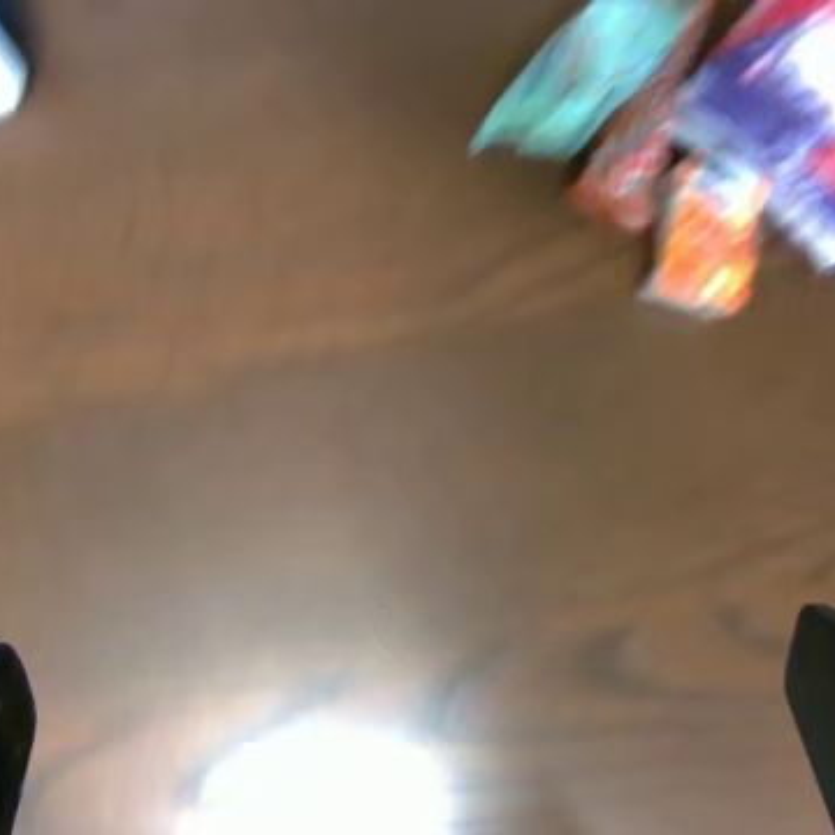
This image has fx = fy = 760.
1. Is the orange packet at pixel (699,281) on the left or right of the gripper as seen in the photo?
right
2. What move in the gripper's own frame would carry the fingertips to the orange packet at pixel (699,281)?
16.5 cm to the right / 3.1 cm down / 32.3 cm forward
